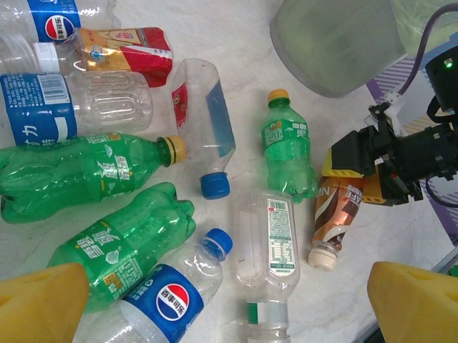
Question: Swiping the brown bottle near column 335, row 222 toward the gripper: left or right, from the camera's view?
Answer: left

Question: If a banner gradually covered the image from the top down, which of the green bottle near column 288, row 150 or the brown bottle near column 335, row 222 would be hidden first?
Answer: the green bottle

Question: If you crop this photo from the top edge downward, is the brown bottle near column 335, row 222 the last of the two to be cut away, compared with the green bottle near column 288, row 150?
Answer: yes

